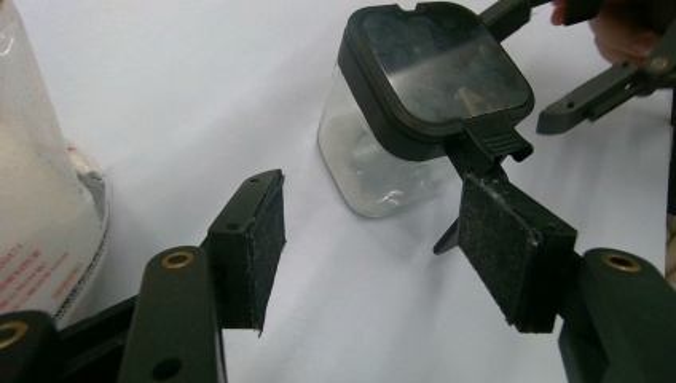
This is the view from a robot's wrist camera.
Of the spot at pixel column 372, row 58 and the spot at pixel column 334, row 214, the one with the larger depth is the spot at pixel column 334, row 214.
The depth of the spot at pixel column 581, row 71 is 12.5 in.
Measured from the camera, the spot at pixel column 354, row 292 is 7.3 in away.
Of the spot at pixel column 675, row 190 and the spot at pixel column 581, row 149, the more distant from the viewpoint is the spot at pixel column 675, row 190.
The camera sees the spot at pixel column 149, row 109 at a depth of 8.2 in.
